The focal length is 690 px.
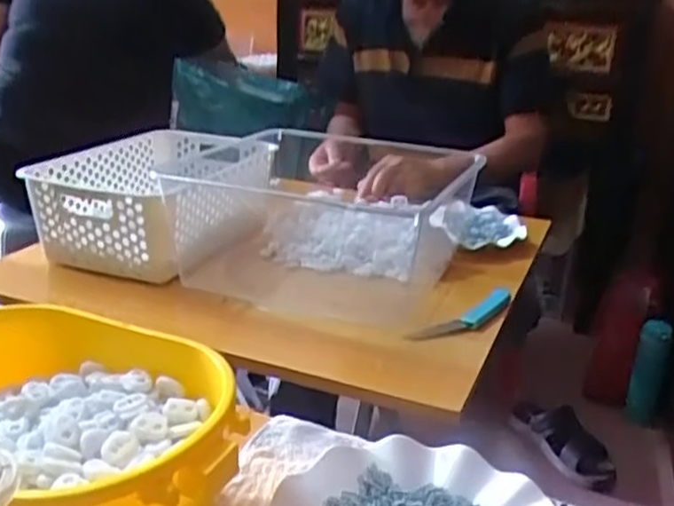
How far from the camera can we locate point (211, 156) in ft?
3.35

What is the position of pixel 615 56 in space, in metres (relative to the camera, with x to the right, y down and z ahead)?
(0.780, -0.551, 1.928)

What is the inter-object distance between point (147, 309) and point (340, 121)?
92.7 cm

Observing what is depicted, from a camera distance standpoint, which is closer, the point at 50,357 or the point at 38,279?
the point at 50,357

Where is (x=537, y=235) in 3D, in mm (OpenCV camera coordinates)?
(295, -25, 1011)

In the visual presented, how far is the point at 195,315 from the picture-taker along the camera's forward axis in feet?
2.44

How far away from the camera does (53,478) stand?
395 millimetres

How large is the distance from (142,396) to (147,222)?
0.34 metres

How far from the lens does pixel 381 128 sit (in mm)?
1749

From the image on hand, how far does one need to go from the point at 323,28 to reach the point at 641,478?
1.20 metres

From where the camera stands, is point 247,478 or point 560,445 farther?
point 560,445

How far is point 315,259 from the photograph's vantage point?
2.945ft

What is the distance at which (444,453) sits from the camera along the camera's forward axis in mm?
495

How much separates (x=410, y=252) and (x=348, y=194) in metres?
0.39

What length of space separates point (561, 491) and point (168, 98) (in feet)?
3.65

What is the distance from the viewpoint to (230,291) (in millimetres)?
771

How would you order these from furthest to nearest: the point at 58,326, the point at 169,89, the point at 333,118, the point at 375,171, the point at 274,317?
the point at 333,118, the point at 169,89, the point at 375,171, the point at 274,317, the point at 58,326

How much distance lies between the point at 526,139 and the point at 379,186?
0.42 meters

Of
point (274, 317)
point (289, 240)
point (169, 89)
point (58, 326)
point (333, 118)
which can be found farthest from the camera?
point (333, 118)

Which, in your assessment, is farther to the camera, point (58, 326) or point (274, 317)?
point (274, 317)

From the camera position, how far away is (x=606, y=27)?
1.89m

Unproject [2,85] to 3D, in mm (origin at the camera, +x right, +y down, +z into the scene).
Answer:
(-700, -350, 1475)

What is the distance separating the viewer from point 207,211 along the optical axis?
0.85m
